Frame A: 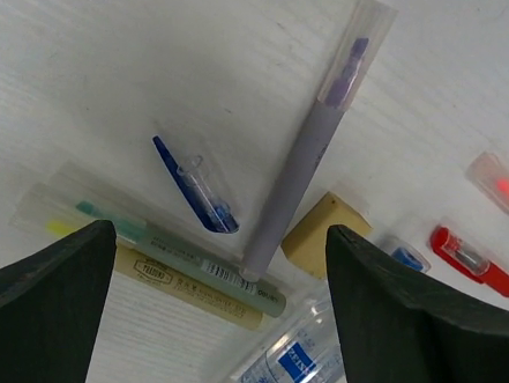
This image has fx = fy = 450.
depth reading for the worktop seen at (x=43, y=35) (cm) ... 13.7
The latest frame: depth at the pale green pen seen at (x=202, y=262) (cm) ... 18.6
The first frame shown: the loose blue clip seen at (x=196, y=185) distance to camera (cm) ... 17.4
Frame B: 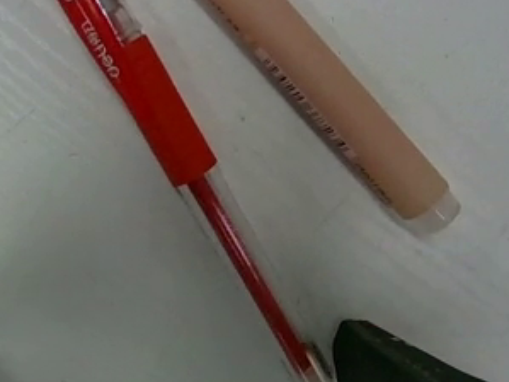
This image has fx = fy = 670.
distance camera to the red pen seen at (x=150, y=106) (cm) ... 13.5
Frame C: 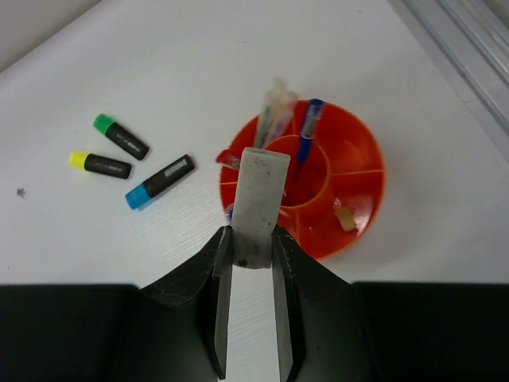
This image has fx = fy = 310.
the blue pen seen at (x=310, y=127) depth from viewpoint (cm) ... 23.6
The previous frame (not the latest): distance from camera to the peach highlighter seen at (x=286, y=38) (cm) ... 13.4
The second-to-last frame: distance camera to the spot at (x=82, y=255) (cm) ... 14.2
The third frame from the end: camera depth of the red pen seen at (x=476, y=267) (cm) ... 22.3
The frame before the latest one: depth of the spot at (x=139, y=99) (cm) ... 13.5
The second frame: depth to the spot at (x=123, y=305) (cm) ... 14.6
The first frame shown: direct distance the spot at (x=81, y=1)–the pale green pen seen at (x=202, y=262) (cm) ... 10.6
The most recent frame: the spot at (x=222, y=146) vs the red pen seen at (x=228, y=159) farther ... spot at (x=222, y=146)
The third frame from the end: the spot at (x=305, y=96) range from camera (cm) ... 16.8
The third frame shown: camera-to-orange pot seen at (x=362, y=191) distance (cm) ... 32.3
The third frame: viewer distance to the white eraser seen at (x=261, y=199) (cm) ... 14.0
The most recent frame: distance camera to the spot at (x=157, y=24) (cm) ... 48.7
